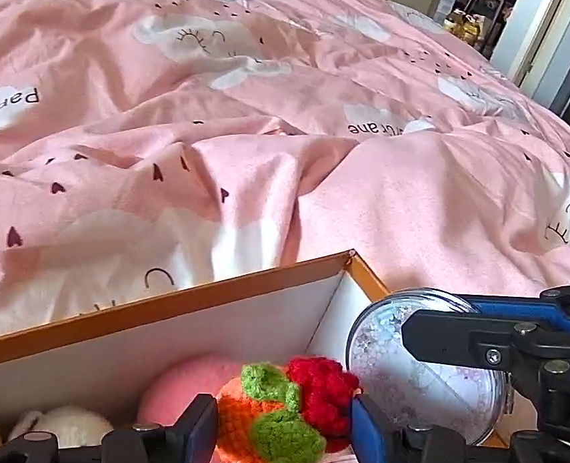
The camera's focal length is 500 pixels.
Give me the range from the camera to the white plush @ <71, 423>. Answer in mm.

About 201 mm from the camera.

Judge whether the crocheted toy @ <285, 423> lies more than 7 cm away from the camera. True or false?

true

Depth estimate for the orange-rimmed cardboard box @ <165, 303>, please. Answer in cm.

It's about 21 cm away.

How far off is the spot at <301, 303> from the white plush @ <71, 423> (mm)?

137 mm

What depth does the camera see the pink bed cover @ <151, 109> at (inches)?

Around 20 in.

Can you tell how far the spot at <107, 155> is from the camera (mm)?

374 mm from the camera.

